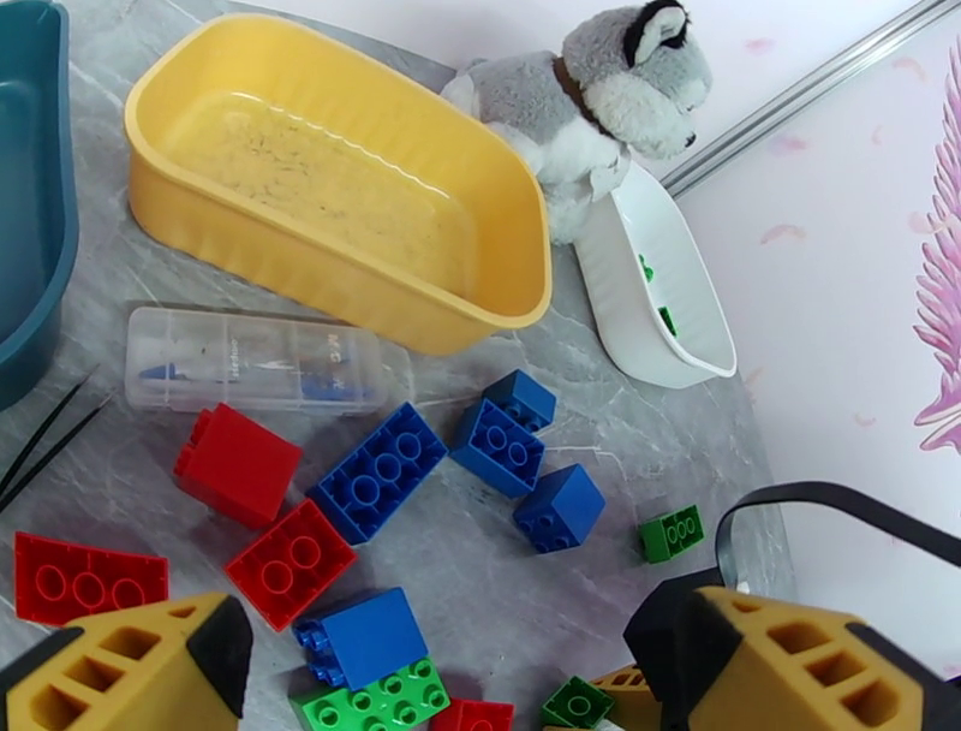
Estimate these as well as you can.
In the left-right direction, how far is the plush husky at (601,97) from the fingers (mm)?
From here, 87 mm to the right.
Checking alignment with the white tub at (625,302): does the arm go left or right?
That's right.
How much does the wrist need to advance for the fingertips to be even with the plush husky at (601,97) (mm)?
Roughly 279 mm.
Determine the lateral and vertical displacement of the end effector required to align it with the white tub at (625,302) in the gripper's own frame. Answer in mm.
The alignment correction needed for the white tub at (625,302) in the end effector's frame is 122 mm to the right and 38 mm down.
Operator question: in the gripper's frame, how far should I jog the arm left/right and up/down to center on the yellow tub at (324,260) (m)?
Go 0.062 m to the left and 0.034 m up.
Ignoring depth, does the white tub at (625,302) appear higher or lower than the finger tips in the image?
The white tub at (625,302) is higher in the image.
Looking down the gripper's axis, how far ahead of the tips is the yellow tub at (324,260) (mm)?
That'd be 149 mm.
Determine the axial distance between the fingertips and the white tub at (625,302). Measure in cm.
The white tub at (625,302) is 30.4 cm ahead.
